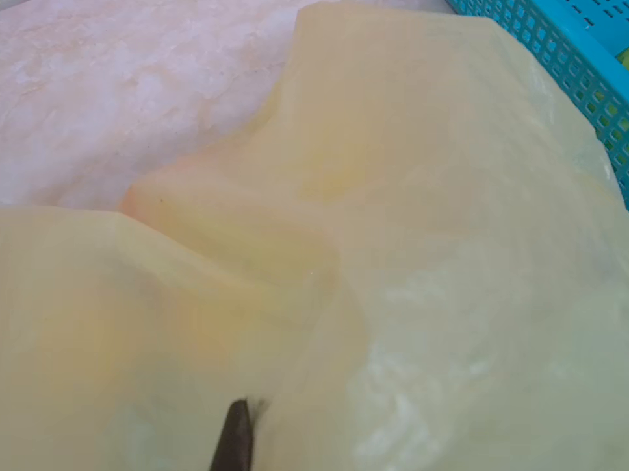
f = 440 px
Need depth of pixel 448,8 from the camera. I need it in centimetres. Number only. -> 40.3
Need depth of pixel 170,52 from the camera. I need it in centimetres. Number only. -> 39.7
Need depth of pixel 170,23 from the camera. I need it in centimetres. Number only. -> 41.0
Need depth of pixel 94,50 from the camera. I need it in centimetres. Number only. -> 40.0
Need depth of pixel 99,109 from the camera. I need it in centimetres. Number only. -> 37.8
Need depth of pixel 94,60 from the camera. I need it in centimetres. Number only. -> 39.6
